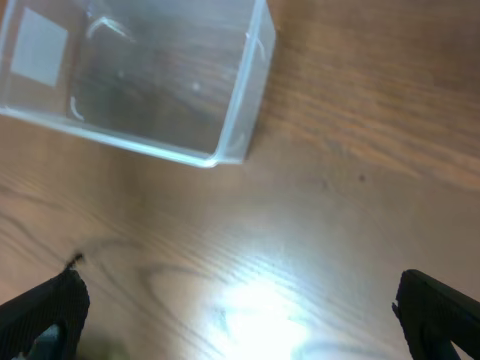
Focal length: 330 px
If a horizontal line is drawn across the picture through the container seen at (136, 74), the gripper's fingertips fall below it.
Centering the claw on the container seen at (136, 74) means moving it 0.143 metres left and 0.017 metres up.
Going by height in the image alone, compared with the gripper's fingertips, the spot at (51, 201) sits higher.
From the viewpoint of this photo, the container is 0.442 metres away.
